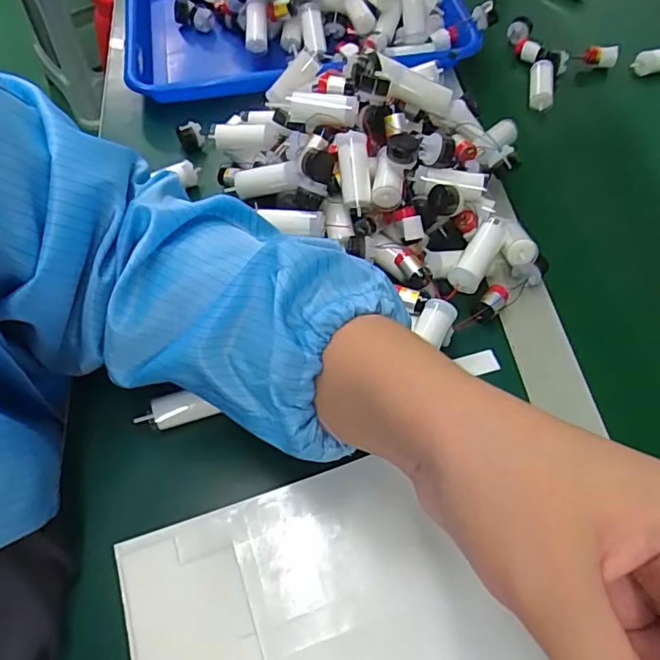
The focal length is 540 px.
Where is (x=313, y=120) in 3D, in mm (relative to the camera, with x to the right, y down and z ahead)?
(-12, -153, 397)

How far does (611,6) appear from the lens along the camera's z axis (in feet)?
2.855

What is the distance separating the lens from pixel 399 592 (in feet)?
0.943

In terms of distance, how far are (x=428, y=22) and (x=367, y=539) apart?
48.3 cm

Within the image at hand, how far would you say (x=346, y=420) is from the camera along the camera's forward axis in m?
0.232

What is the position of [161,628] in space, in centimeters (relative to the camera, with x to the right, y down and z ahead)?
(-8.6, 15.3, 27.9)

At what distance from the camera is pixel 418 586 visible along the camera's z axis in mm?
288

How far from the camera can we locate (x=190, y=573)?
294mm

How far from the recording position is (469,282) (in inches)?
14.41

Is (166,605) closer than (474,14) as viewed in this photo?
Yes

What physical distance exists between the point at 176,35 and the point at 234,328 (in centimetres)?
46.4

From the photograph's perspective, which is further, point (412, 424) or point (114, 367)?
point (114, 367)

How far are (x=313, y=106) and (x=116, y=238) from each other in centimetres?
19.0

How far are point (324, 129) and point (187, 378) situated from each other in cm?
21.6

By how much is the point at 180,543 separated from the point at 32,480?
0.281 feet

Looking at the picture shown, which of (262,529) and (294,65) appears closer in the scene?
(262,529)

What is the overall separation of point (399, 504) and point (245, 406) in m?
0.108

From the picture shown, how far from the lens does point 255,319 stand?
0.249m

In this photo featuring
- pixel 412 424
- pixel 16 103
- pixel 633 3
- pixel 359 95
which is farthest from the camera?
pixel 633 3

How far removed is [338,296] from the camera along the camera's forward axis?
0.237 meters

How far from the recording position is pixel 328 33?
544mm

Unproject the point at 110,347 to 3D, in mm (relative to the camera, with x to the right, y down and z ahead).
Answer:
(-117, 9, 289)

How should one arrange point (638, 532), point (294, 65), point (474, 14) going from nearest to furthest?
point (638, 532) → point (294, 65) → point (474, 14)
